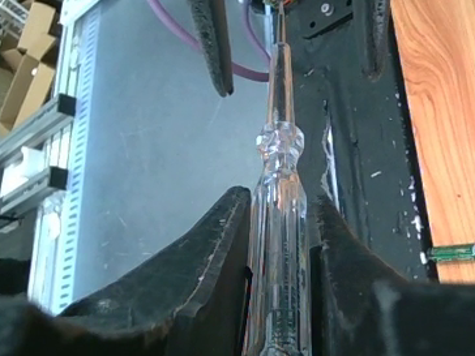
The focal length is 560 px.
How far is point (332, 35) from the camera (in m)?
0.473
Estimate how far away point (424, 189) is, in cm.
37.3
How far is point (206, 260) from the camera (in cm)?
9.4
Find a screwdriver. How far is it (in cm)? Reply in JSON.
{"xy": [277, 324], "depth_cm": 10.6}
